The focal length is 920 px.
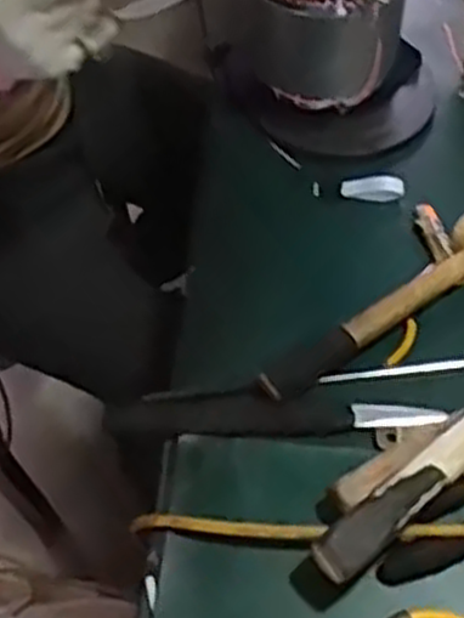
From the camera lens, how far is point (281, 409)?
2.519 ft

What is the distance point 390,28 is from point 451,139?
13.2 cm

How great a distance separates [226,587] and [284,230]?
0.34 metres

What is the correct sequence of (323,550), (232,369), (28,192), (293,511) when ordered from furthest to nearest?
(28,192) > (232,369) > (293,511) > (323,550)

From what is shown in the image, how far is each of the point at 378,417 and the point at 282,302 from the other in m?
0.15

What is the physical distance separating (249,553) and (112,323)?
0.50m

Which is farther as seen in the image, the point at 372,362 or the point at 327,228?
the point at 327,228

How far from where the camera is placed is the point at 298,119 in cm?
92.2

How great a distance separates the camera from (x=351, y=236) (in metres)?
0.87

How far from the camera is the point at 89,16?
2.495ft

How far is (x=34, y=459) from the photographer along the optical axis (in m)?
1.62

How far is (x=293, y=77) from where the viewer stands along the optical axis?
915 millimetres

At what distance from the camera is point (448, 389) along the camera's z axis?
2.562ft

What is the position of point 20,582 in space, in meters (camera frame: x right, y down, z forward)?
(-0.223, 0.287, 1.010)

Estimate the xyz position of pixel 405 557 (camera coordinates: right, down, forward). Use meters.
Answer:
(0.125, 0.179, 0.680)

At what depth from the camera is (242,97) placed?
3.067 feet

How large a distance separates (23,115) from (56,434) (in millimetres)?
723

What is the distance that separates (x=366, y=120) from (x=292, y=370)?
0.29 meters

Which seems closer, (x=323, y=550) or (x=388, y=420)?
(x=323, y=550)

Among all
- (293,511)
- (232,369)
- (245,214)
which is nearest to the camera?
(293,511)

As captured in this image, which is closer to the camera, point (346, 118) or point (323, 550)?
point (323, 550)

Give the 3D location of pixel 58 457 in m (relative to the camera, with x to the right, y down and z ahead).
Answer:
(-0.295, 0.251, 1.616)

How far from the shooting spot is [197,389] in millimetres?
803
